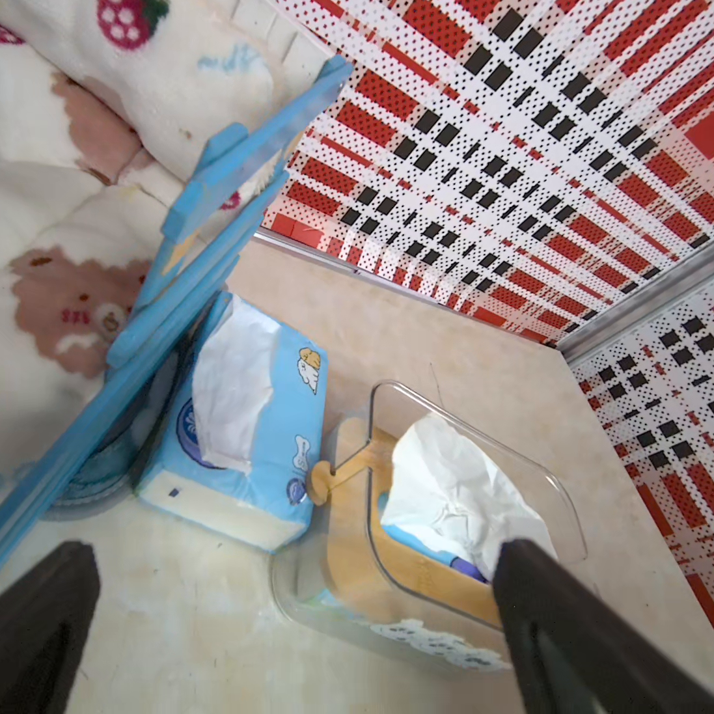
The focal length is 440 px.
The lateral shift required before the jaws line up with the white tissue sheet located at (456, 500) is 4 in to the right.
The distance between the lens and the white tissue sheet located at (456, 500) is 11 in.
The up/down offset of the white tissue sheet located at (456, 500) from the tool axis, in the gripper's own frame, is 5 in down.
